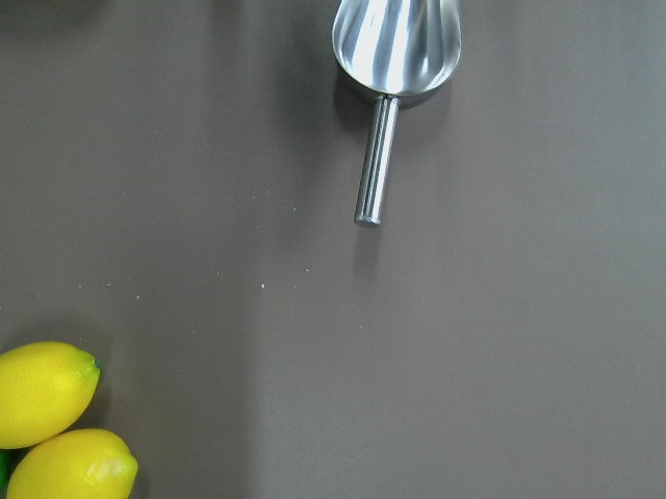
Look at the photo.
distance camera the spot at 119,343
Approximately 376 millimeters.

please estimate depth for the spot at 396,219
Approximately 388 millimeters.

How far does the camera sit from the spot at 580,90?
Approximately 399 millimeters.

